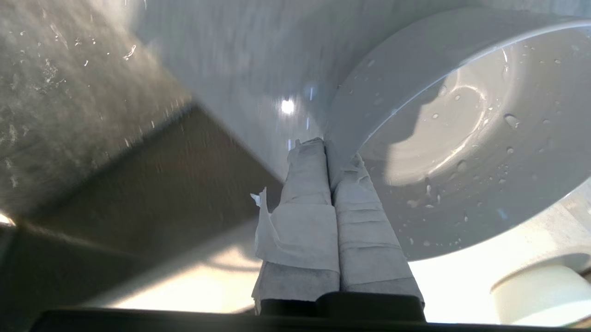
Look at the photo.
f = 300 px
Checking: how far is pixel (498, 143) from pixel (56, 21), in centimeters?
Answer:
about 39.9 cm
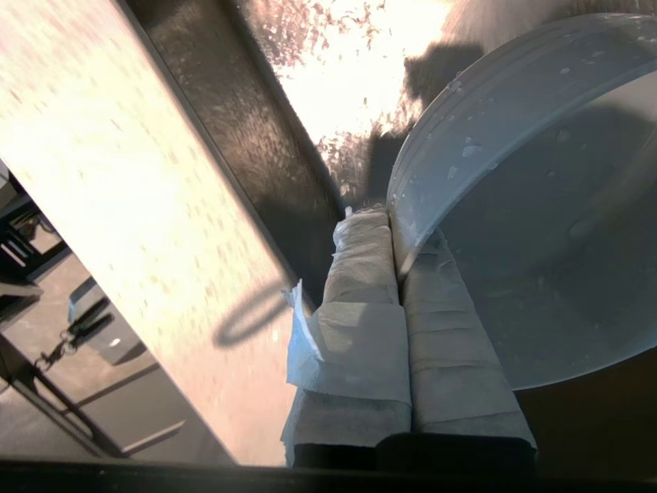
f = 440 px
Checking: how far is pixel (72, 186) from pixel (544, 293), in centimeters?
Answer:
about 23.6 cm
